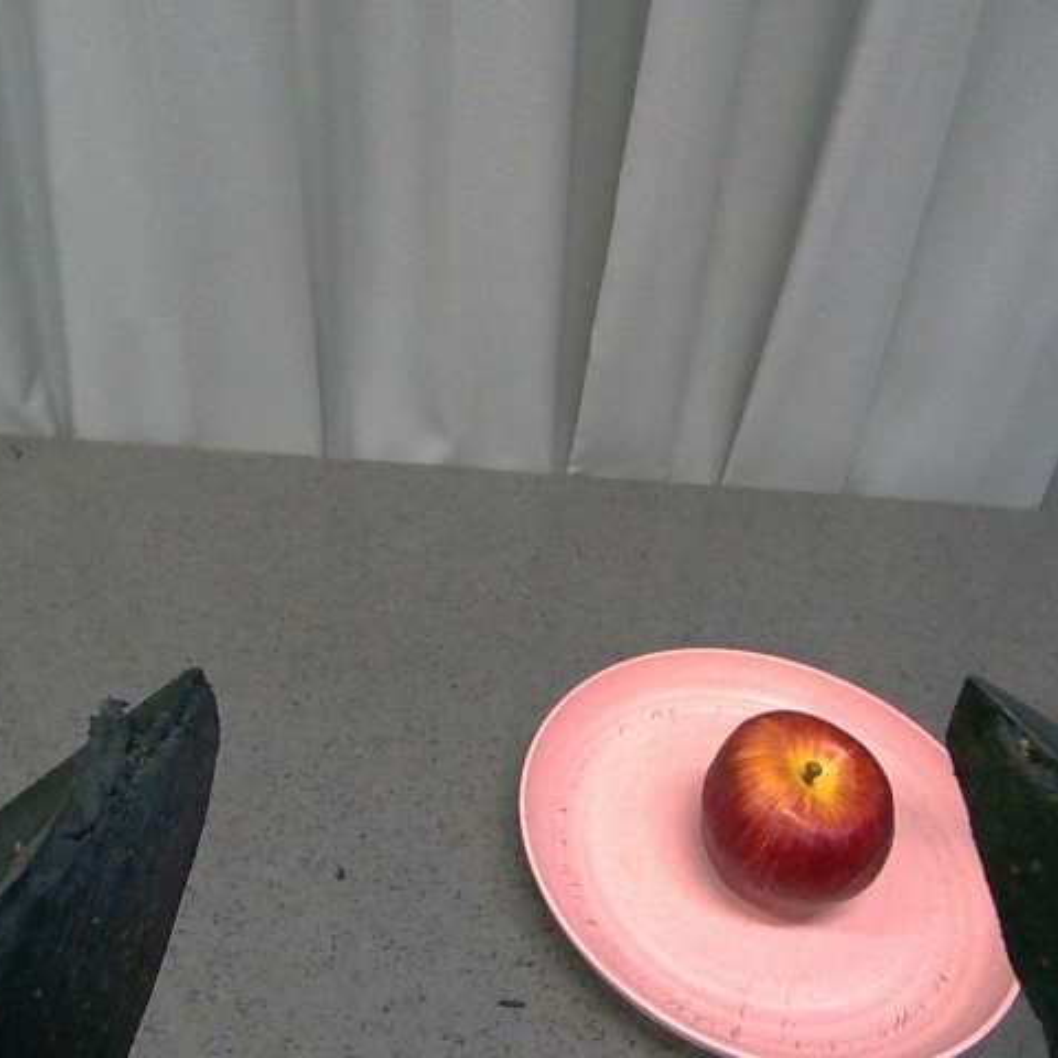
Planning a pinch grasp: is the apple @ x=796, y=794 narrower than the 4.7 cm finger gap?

no

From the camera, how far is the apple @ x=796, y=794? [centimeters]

35.9 cm

